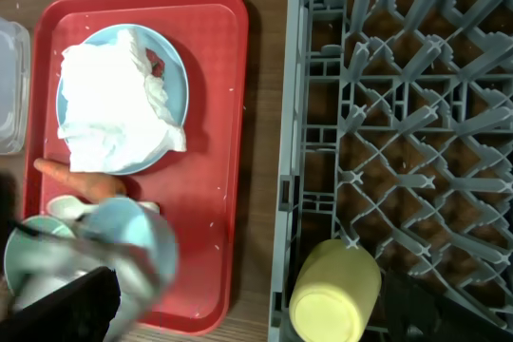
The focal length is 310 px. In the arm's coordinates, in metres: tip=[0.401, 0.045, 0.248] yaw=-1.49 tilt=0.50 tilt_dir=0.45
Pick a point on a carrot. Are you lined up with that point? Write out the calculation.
Carrot: pixel (80, 178)
Going straight down, the gripper lands at: (286, 221)
Error right in the picture: about -0.256 m
Error up in the picture: about 0.034 m
Picture right, in the arm's axes = (cos(yaw), sin(yaw)) = (cos(-1.49), sin(-1.49)) = (0.081, -0.997)
Picture up, in the arm's axes = (-sin(yaw), cos(yaw)) = (0.997, 0.081)
Move = error right * picture right + error up * picture up = -0.256 * (0.081, -0.997) + 0.034 * (0.997, 0.081) = (0.013, 0.258) m
Goal = tip + move = (0.401, 0.045) + (0.013, 0.258) = (0.414, 0.303) m
Length of the move = sqrt(0.013^2 + 0.258^2) = 0.258 m
Lined up (within 0.02 m)? 0.258 >= 0.02, so no
